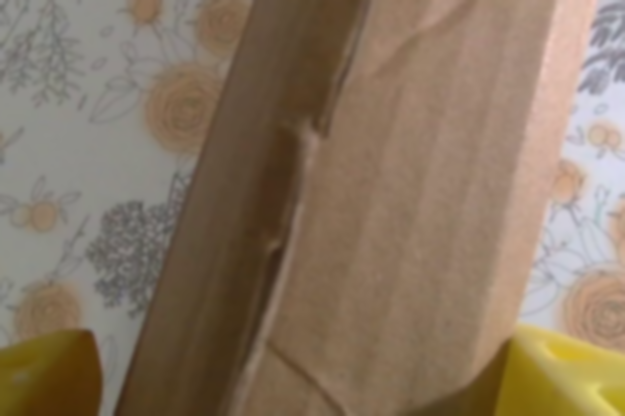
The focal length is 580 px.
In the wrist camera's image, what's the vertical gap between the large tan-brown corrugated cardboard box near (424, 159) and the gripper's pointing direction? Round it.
Up by 4 cm

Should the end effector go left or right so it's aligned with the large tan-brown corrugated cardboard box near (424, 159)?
Right

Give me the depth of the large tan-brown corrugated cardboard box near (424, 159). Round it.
8 cm

